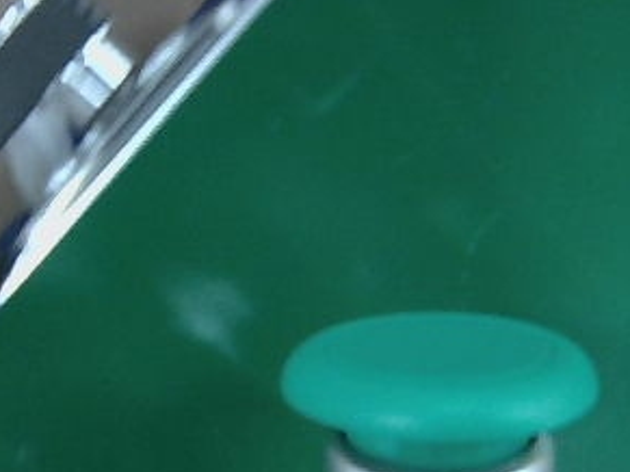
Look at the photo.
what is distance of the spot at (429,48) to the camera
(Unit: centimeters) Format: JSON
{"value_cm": 15.7}
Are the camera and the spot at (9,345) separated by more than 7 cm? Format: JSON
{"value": true}
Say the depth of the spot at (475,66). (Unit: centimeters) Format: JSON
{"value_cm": 15.9}
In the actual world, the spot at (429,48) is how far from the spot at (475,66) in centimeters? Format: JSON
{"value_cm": 0.8}
